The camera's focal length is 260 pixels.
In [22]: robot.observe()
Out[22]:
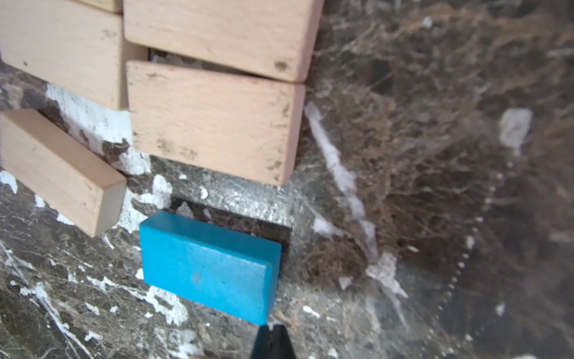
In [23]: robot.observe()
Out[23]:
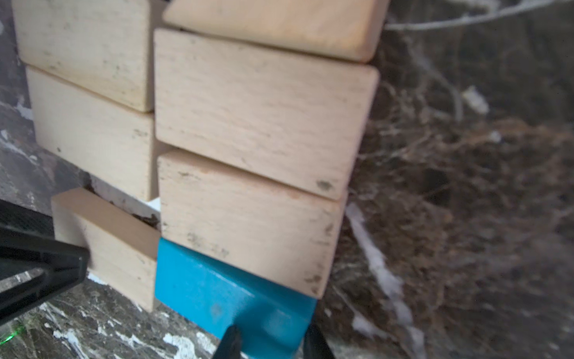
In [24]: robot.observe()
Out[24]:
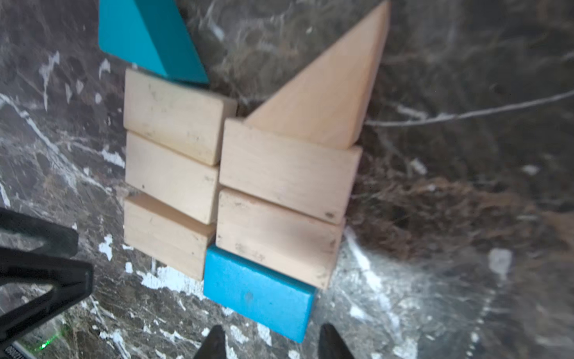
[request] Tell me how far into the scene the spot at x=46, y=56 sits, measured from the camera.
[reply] around 17.0 cm
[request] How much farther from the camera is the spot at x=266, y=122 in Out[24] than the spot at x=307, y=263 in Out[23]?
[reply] 2.1 cm
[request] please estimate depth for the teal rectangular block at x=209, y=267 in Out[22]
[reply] around 10.4 cm
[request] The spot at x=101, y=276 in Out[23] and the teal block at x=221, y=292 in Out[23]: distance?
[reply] around 6.9 cm
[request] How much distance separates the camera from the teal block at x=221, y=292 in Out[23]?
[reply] around 8.8 cm
